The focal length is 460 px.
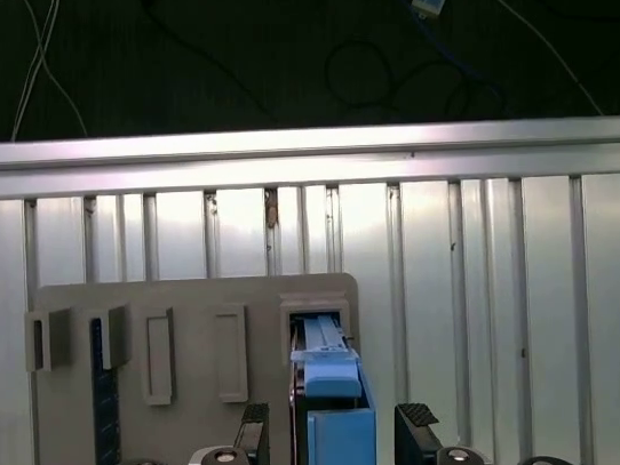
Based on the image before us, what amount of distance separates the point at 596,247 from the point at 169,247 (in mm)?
279

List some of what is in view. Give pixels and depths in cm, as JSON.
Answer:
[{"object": "disk", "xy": [339, 455], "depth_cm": 13.3}]

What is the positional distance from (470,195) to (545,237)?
0.183 ft

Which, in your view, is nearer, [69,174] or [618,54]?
[69,174]

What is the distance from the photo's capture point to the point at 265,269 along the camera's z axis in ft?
0.97

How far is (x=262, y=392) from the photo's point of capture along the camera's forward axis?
0.924ft

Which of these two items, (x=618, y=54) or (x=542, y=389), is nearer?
(x=542, y=389)

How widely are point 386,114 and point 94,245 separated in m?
0.96

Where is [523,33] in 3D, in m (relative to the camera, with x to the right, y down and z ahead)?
(0.536, -0.499, 1.154)

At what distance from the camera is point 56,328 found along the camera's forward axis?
270 mm

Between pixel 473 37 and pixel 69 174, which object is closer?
pixel 69 174

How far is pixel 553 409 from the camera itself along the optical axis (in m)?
0.29

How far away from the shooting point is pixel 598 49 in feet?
3.79

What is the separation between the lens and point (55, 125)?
3.765 ft

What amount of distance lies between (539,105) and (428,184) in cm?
102.9

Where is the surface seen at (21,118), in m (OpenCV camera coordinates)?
(-0.735, -0.291, 1.147)

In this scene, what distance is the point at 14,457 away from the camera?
288 mm

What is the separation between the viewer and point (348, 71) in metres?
1.15
